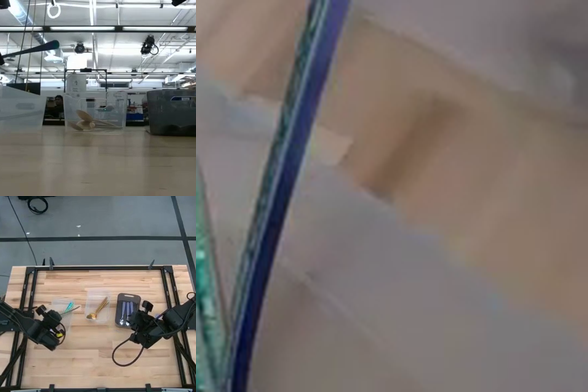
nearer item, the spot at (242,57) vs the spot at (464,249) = the spot at (464,249)
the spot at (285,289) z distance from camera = 0.258 m
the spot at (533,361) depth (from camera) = 0.243 m
